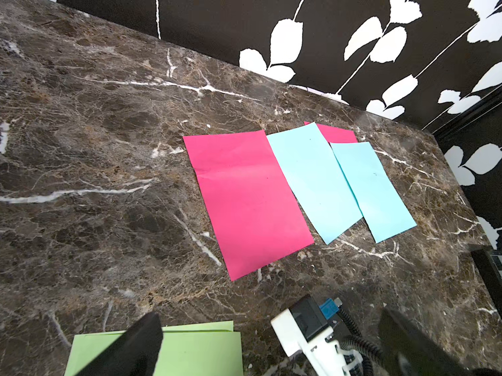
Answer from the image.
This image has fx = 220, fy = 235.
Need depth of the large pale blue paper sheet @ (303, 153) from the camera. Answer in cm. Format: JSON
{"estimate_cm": 43.8}
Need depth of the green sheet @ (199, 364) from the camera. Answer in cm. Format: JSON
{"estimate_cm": 22.7}
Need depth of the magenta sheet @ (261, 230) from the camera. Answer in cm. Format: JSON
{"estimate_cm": 32.5}
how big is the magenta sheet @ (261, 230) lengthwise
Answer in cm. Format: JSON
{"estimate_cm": 20.6}
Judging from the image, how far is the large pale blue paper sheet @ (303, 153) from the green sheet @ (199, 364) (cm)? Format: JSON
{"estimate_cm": 34.7}
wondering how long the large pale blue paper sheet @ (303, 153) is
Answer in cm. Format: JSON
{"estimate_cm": 21.2}
